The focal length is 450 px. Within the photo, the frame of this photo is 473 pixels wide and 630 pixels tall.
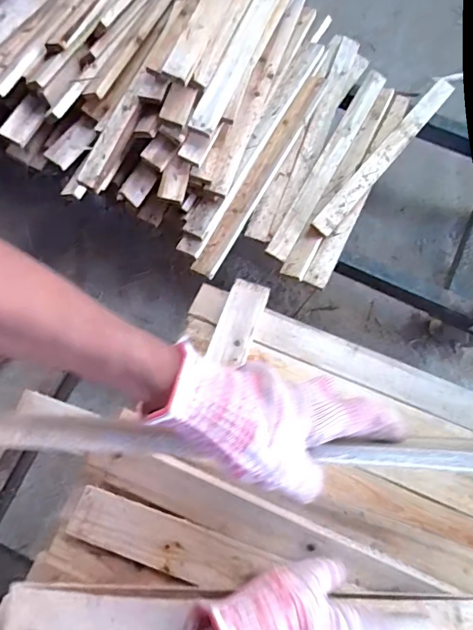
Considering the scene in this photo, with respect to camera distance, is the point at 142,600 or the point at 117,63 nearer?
the point at 142,600

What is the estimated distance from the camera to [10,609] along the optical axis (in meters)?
0.359

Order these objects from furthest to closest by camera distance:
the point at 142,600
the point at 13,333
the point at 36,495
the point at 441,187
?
the point at 441,187, the point at 36,495, the point at 142,600, the point at 13,333

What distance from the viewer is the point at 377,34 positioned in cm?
123.4

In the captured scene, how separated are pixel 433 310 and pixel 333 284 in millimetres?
236

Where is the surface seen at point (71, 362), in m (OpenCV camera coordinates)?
(-0.098, 0.029, 0.271)

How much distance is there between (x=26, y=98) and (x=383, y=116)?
0.687 metres

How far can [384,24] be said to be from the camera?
1244mm

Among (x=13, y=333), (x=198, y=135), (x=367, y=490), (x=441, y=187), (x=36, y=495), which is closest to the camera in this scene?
(x=13, y=333)

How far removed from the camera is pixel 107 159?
0.719m

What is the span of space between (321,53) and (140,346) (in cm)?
90.0

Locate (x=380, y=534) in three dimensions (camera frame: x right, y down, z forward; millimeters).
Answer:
(134, 204, 422)

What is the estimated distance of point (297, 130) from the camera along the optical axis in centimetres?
89.5

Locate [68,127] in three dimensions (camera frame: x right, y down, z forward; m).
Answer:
(-0.296, -0.330, 0.798)

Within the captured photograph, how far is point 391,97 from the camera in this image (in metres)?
0.950

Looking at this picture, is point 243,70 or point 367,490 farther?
point 243,70

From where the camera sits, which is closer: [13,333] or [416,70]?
[13,333]

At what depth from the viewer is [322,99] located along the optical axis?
0.930m

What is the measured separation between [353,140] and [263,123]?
0.190m

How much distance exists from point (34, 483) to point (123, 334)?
30.98 inches

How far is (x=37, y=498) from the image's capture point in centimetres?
89.0

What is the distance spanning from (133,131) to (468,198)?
81.7 centimetres

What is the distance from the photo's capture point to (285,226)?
0.855m
